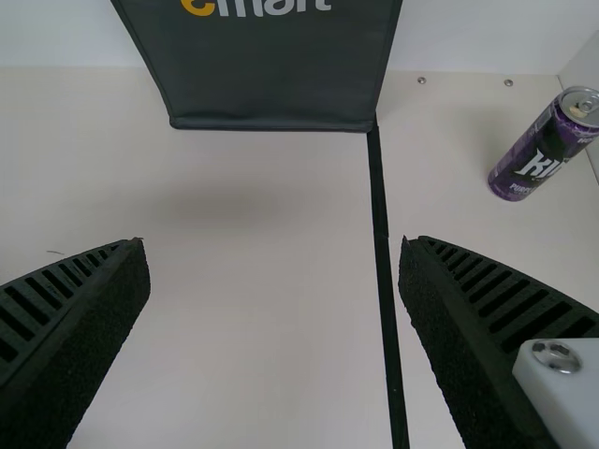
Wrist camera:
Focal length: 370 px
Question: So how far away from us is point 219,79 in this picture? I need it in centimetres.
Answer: 45.8cm

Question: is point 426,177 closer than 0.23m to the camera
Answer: No

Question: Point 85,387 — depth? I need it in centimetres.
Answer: 8.0cm

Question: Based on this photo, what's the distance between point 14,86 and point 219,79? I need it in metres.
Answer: 0.363m

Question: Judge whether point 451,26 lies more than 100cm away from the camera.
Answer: No

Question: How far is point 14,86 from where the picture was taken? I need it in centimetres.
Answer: 56.7cm

